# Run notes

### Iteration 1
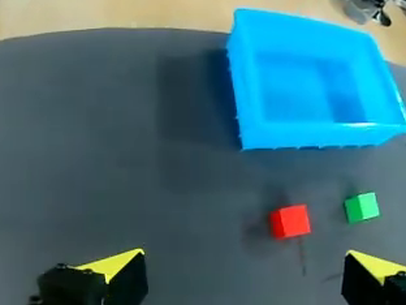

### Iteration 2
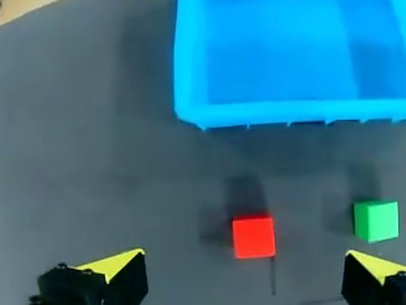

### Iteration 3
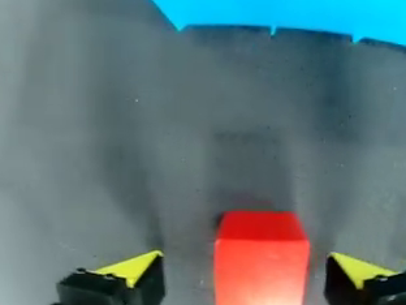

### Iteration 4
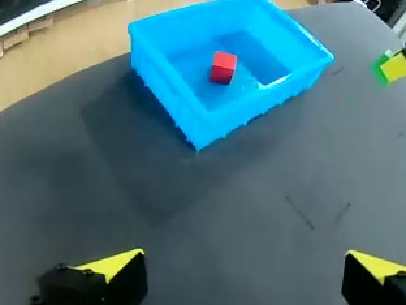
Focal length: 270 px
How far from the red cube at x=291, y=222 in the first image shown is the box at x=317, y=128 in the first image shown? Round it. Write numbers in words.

ten centimetres

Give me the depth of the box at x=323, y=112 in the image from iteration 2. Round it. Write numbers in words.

sixteen centimetres

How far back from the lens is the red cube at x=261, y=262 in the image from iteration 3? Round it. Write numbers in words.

eight centimetres

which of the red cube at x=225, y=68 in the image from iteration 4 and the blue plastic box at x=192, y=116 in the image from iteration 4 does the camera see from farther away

the red cube

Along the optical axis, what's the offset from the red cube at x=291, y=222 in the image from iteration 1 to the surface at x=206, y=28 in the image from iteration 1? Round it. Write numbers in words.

one hundred eight centimetres

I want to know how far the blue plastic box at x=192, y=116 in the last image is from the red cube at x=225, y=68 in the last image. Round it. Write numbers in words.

ten centimetres

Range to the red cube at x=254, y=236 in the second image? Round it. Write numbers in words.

nineteen centimetres

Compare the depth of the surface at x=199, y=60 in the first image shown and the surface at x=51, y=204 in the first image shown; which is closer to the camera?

the surface at x=51, y=204 in the first image shown

